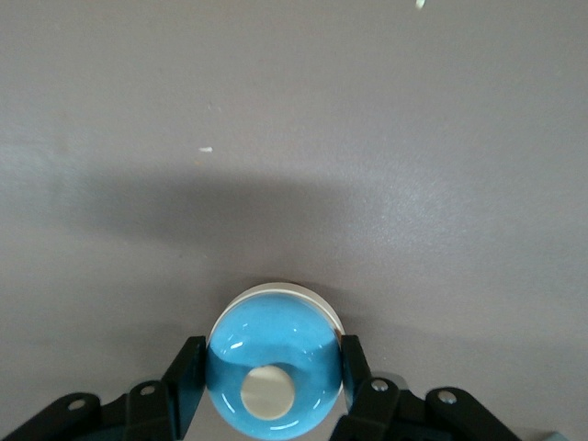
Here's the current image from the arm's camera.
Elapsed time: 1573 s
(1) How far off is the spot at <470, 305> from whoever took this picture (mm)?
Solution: 177 mm
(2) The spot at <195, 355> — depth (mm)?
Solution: 139 mm
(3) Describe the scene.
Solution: A round, glossy blue object with a cream circle on it and a pale rim sits between two black gripper fingers. Behind it is a plain grey surface with soft shadows and a couple of small white specks.
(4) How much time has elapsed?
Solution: 1573 s
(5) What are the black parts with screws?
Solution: Gripper fingers
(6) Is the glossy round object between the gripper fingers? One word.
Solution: Yes
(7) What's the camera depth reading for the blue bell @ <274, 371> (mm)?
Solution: 129 mm
